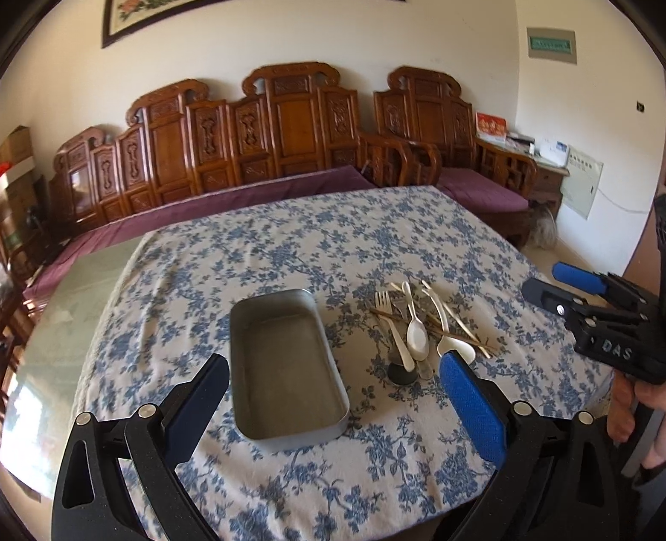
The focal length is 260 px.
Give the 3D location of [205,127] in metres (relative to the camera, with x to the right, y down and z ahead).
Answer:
(-0.675, -0.767, 1.125)

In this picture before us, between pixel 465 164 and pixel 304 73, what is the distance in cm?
114.3

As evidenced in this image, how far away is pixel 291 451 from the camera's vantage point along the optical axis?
0.795ft

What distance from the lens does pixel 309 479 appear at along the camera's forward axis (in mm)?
215

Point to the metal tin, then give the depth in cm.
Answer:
(286,365), 33.6 cm

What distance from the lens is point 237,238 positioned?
612 millimetres

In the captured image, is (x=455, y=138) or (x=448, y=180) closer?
(x=448, y=180)

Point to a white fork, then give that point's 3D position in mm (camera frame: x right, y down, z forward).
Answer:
(388, 321), at (84, 77, 385)

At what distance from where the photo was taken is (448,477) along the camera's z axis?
201 millimetres

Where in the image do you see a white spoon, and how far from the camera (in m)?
(417, 331), 0.347 m

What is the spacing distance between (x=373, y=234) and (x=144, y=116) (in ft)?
4.708

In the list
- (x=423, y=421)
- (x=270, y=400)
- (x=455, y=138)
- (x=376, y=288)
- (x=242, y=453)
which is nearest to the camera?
(x=242, y=453)

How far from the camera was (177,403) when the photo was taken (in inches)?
2.82

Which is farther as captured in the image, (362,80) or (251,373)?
(362,80)

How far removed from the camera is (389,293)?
1.446ft

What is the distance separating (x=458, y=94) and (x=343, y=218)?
4.675ft

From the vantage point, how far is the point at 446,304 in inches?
16.21

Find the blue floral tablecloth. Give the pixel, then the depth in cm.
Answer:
(292, 246), 56.8 cm

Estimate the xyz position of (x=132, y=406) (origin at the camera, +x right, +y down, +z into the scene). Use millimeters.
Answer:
(-300, 197, 264)

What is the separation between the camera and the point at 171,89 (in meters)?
0.959

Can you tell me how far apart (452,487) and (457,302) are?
30.1 cm
